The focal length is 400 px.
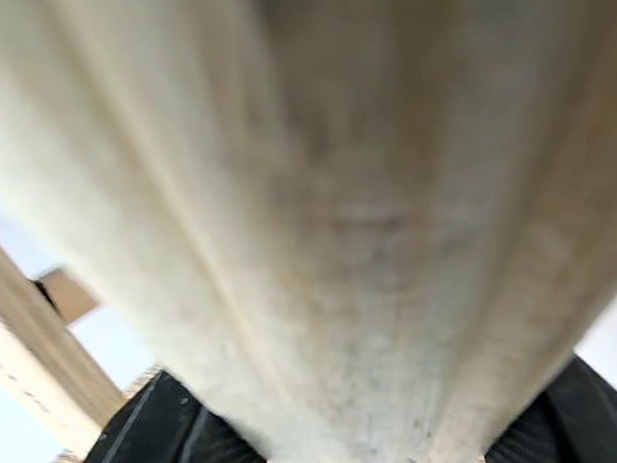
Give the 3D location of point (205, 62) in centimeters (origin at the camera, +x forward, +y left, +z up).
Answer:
(3.9, 0.9, 1.5)

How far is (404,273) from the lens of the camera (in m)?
0.046

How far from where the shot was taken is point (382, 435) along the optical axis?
0.061 meters

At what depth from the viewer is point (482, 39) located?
34 mm

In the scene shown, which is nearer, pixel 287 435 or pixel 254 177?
pixel 254 177

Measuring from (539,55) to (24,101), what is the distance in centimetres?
4.8

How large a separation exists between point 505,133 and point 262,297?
33 mm

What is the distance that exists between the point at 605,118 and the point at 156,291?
52 mm

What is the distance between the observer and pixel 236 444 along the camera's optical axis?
67mm

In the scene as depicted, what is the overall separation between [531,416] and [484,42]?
54 millimetres

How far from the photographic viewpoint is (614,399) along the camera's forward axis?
2.16 inches

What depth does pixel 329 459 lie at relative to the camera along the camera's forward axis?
6.6cm

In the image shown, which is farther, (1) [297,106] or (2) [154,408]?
(2) [154,408]

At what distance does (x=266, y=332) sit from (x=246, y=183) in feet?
0.070

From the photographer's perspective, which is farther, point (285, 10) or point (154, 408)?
point (154, 408)

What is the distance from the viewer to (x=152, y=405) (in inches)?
2.58

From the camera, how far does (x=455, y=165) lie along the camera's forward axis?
0.038 metres

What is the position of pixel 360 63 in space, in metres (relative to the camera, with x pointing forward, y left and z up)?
(0.036, -0.005, 0.014)

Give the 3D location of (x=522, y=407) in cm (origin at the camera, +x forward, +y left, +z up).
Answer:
(5.9, -3.4, -2.8)

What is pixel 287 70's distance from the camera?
3.7cm
